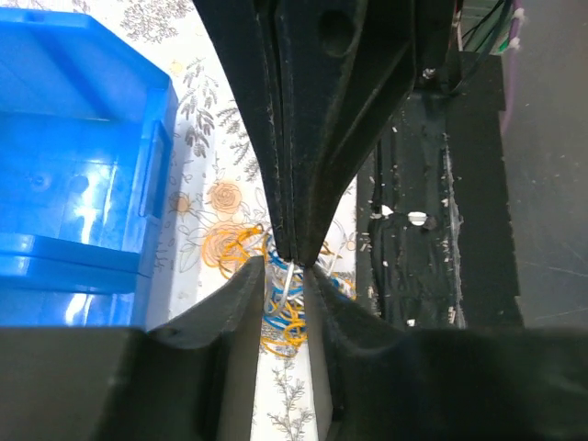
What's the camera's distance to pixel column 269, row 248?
~30.3cm
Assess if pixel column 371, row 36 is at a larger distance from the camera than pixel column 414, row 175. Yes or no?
no
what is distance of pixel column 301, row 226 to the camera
~11.6cm
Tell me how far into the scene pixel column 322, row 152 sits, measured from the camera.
~9.9cm
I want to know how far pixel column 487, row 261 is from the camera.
~31.1cm
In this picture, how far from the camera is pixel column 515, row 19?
~37.8cm
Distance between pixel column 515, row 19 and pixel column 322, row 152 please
~41.3cm
